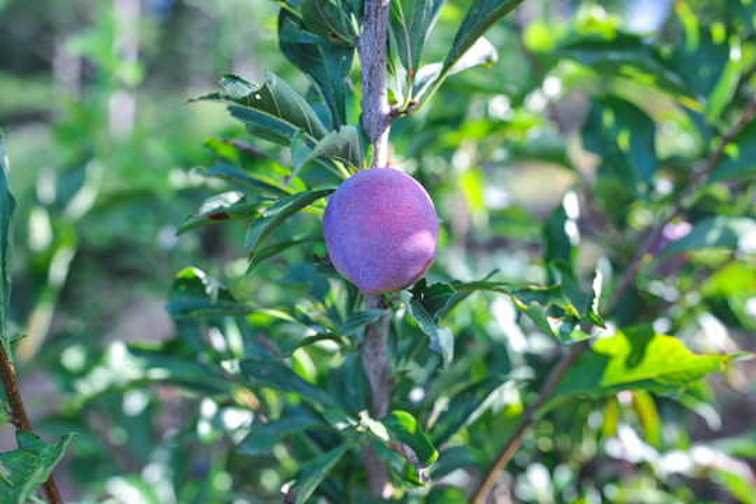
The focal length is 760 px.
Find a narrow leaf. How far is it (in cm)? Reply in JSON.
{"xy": [280, 216], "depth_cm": 28.9}
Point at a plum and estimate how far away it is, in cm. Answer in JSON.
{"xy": [381, 230], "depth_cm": 28.5}
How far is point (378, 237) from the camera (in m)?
0.28
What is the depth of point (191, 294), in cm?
39.0
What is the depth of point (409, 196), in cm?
29.3
